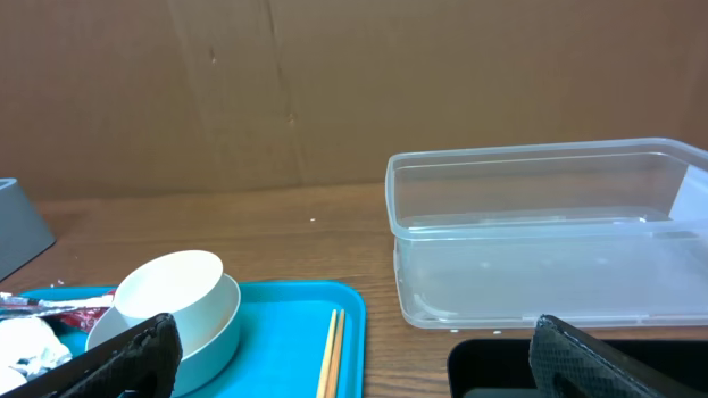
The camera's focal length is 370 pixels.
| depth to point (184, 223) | 0.575m |
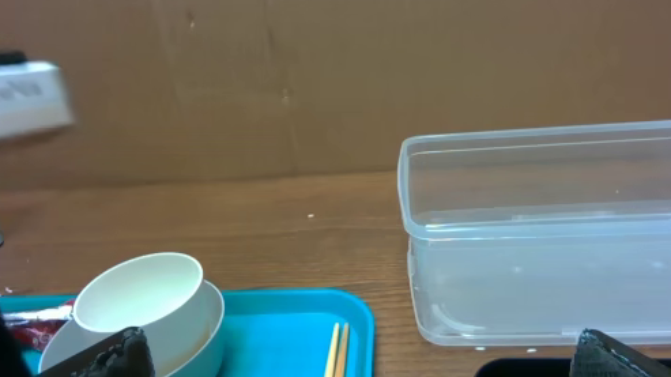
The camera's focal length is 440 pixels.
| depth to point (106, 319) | 0.275m |
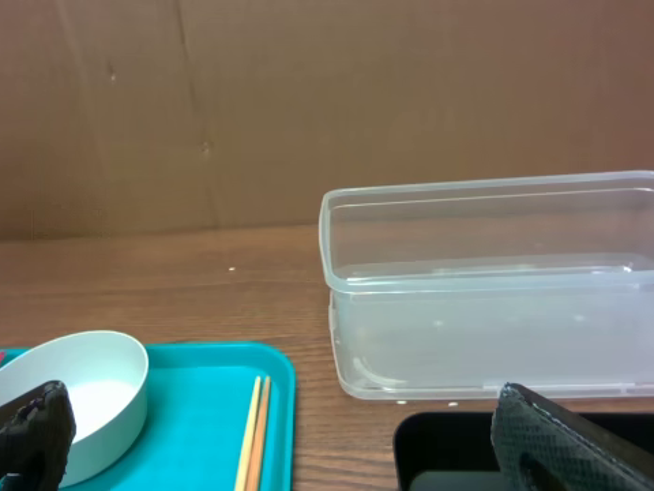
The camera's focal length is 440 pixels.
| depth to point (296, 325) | 0.428m |
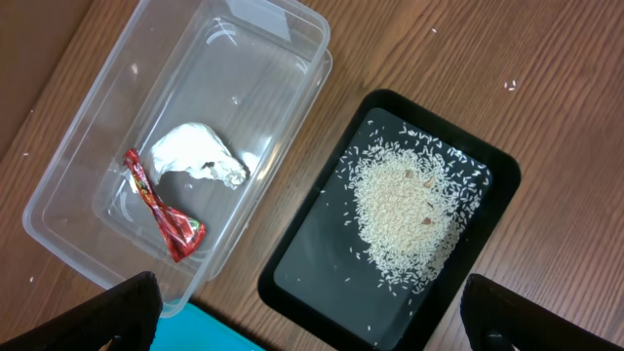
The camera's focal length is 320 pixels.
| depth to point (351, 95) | 0.385m |
